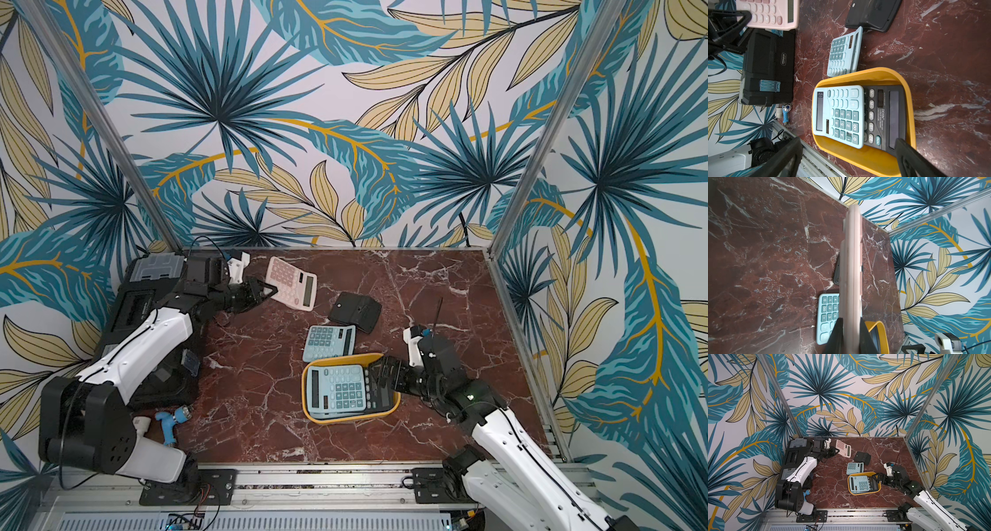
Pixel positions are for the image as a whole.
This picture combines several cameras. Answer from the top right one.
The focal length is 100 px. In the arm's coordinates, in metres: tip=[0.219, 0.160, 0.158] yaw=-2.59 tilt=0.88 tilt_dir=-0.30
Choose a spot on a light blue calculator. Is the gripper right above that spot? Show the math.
Light blue calculator: at (839, 114)
Where the gripper would land: (886, 124)
Gap right in the image: about -0.101 m
Gap up in the image: about 0.010 m
Image right, in the arm's axes = (cos(yaw), sin(yaw)) = (cos(-2.59), sin(-2.59)) = (-0.852, -0.524)
Image up, in the arm's axes = (-sin(yaw), cos(yaw)) = (0.524, -0.852)
Move = gap right * image right + gap up * image up = -0.101 * (-0.852, -0.524) + 0.010 * (0.524, -0.852) = (0.091, 0.044) m
New position = tip + move = (0.219, 0.160) + (0.091, 0.044) = (0.310, 0.204) m
Length of the move = sqrt(0.091^2 + 0.044^2) = 0.101 m
Lined up (within 0.02 m)? 0.101 >= 0.02, so no
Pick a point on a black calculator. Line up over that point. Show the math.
Black calculator: at (884, 114)
Where the gripper would land: (886, 124)
Gap right in the image: about -0.004 m
Gap up in the image: about 0.016 m
Image right, in the arm's axes = (cos(yaw), sin(yaw)) = (cos(-2.59), sin(-2.59)) = (-0.852, -0.524)
Image up, in the arm's axes = (-sin(yaw), cos(yaw)) = (0.524, -0.852)
Move = gap right * image right + gap up * image up = -0.004 * (-0.852, -0.524) + 0.016 * (0.524, -0.852) = (0.012, -0.012) m
New position = tip + move = (0.219, 0.160) + (0.012, -0.012) = (0.231, 0.148) m
Length of the move = sqrt(0.012^2 + (-0.012)^2) = 0.017 m
Lined up before the move (within 0.02 m)? 0.017 < 0.02, so yes
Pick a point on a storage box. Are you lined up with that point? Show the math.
Storage box: at (861, 73)
Where the gripper would land: (886, 124)
Gap right in the image: about -0.033 m
Gap up in the image: about 0.088 m
Image right, in the arm's axes = (cos(yaw), sin(yaw)) = (cos(-2.59), sin(-2.59)) = (-0.852, -0.524)
Image up, in the arm's axes = (-sin(yaw), cos(yaw)) = (0.524, -0.852)
Move = gap right * image right + gap up * image up = -0.033 * (-0.852, -0.524) + 0.088 * (0.524, -0.852) = (0.074, -0.058) m
New position = tip + move = (0.219, 0.160) + (0.074, -0.058) = (0.293, 0.102) m
Length of the move = sqrt(0.074^2 + (-0.058)^2) = 0.094 m
Lined up (within 0.02 m)? 0.094 >= 0.02, so no
